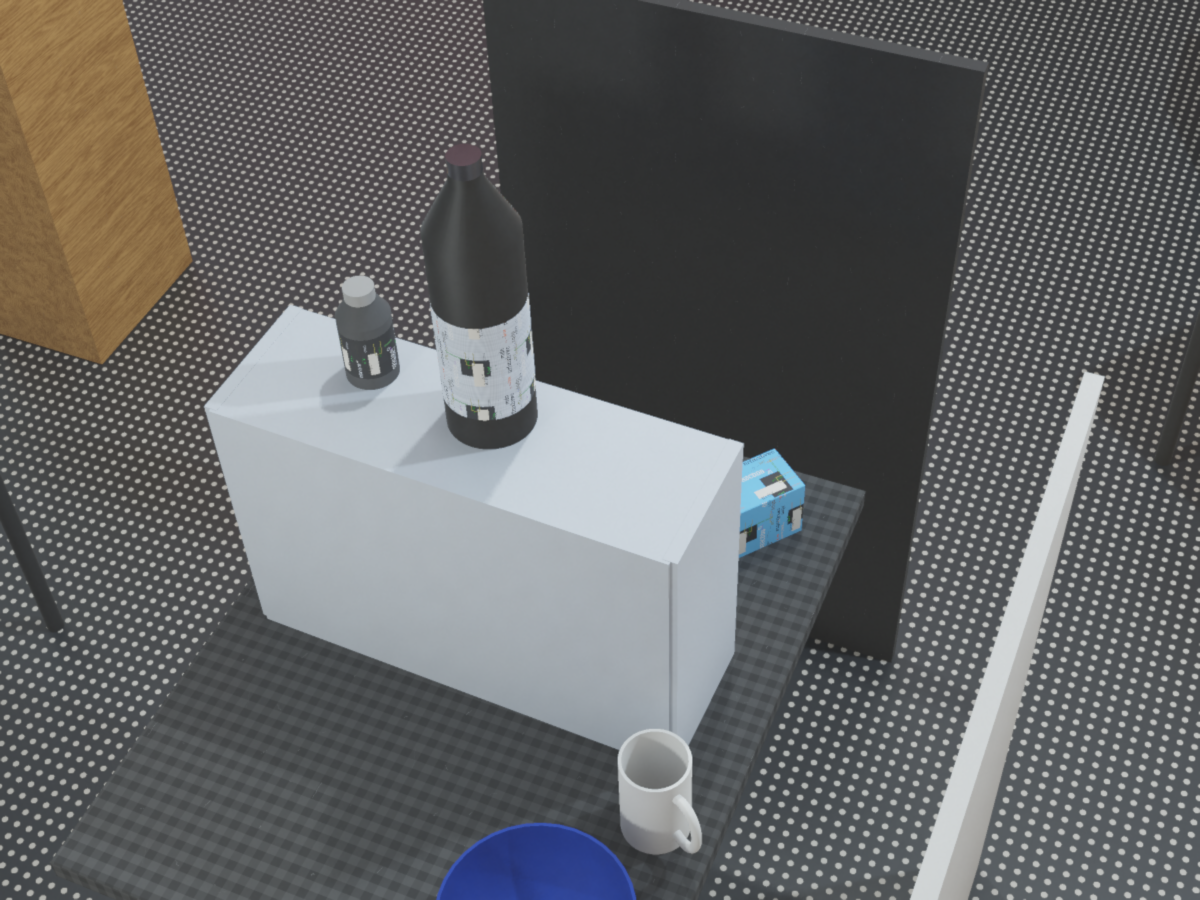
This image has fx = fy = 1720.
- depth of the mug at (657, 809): 5.3 ft
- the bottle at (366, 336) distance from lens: 5.3 ft
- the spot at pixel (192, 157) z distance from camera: 12.1 ft
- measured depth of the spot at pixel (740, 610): 6.2 ft
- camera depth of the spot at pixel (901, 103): 6.5 ft
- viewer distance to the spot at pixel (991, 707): 4.9 ft
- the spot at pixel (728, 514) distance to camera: 5.4 ft
